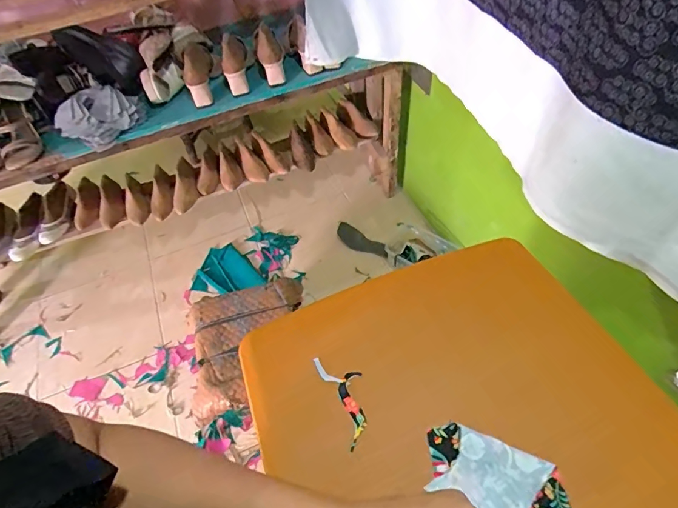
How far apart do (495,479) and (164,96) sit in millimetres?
1129

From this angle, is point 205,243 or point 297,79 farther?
point 205,243

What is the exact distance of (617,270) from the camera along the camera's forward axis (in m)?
0.813

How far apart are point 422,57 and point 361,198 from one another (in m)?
0.617

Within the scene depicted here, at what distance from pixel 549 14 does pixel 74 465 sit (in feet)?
2.758

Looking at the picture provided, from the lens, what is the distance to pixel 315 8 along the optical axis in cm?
105.0

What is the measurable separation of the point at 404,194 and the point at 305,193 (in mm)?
393

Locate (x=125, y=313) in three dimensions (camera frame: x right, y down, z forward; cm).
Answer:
(-72.8, 20.4, 143.7)

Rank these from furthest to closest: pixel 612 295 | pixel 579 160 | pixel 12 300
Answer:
pixel 12 300
pixel 612 295
pixel 579 160

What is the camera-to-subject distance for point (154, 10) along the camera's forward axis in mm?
1028

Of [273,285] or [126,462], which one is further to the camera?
[273,285]

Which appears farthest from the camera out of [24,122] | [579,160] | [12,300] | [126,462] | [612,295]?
[12,300]

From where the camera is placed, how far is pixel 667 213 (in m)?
0.630

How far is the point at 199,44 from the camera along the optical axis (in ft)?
3.536

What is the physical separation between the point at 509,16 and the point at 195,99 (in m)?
0.745

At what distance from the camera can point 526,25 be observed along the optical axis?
755 mm

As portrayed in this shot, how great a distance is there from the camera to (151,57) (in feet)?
3.324

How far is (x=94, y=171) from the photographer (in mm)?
1476

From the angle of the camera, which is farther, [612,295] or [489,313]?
[612,295]

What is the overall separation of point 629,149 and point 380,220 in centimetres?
98.8

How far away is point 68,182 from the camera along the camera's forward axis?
1.429 m

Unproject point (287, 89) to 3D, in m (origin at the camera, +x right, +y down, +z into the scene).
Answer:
(-0.139, -0.441, 1.128)

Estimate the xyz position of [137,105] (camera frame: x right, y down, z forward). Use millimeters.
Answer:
(-504, -372, 1052)
